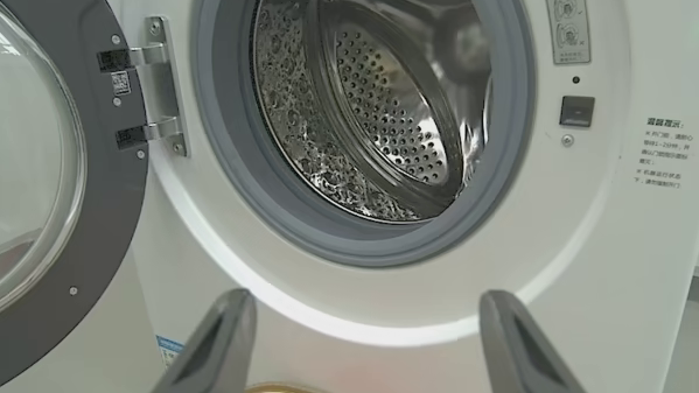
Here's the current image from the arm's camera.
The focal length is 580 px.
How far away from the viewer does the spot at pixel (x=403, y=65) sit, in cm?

88.4 centimetres

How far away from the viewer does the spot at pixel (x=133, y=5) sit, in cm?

56.7 centimetres

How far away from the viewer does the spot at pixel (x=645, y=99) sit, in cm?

37.2 centimetres

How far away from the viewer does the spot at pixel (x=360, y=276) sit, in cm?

54.5 centimetres

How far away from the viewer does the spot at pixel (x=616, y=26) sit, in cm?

38.1 centimetres

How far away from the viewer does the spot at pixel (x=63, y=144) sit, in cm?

49.7 centimetres

